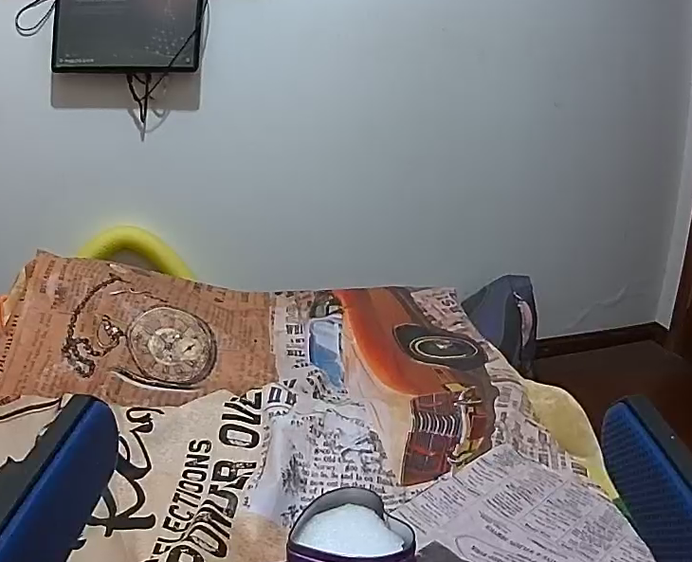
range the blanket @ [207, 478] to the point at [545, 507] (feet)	1.1
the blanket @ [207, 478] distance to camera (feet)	1.7
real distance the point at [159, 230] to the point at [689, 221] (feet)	6.5
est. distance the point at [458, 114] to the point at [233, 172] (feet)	2.3
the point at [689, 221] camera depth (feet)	6.8
